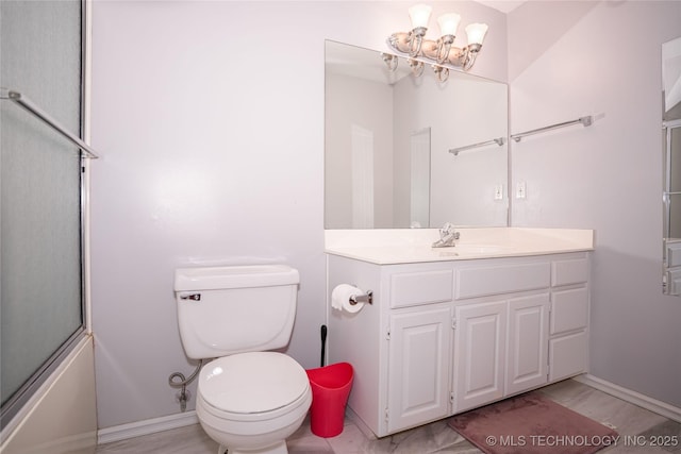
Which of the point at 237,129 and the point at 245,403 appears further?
the point at 237,129

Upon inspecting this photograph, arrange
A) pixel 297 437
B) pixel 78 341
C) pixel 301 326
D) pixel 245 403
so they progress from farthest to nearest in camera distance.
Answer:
1. pixel 301 326
2. pixel 297 437
3. pixel 78 341
4. pixel 245 403

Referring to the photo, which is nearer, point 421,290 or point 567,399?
point 421,290

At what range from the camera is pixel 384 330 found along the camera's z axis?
136cm

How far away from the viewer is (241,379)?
1176 mm

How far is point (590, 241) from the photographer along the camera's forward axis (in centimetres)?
195

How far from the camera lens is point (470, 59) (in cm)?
217

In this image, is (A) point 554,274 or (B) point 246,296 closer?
(B) point 246,296

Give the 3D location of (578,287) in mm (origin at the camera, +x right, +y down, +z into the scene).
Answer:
(1315, 335, 1928)

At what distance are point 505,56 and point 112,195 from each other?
2512mm

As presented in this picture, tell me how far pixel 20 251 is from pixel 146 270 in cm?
64

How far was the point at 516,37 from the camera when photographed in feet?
7.64

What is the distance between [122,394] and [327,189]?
1278 mm

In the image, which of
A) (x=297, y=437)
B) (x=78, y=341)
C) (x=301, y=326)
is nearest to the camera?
(x=78, y=341)

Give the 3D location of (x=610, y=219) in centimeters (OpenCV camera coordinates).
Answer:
(144, -4, 186)

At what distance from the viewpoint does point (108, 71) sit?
141 cm

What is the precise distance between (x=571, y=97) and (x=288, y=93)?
5.34 feet

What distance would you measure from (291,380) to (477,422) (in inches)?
37.8

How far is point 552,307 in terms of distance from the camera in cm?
182

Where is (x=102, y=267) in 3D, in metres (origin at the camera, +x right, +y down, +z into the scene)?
(-0.97, 0.16, 1.42)

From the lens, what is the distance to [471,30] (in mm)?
2090

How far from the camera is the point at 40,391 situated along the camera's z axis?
0.88 m

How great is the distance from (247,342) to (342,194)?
0.86m
